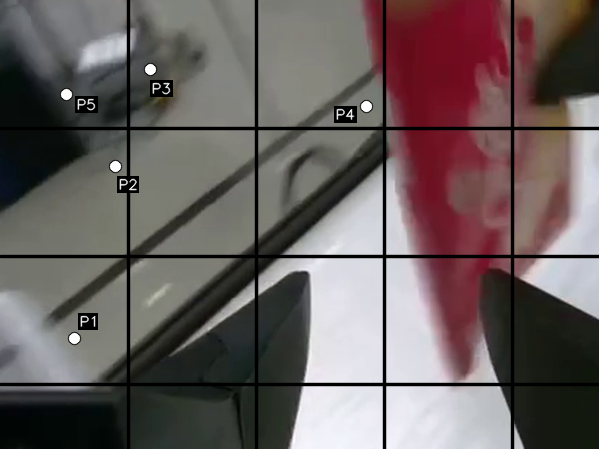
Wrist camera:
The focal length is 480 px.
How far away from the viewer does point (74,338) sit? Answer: Around 1.71 meters.
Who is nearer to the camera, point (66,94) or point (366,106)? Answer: Looks like point (366,106).
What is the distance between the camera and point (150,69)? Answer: Maybe 2.90 meters.
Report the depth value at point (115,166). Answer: I'd estimate 2.39 meters.
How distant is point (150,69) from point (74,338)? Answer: Somewhere around 1.76 meters.
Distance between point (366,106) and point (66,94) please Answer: Straight line: 1.58 meters.
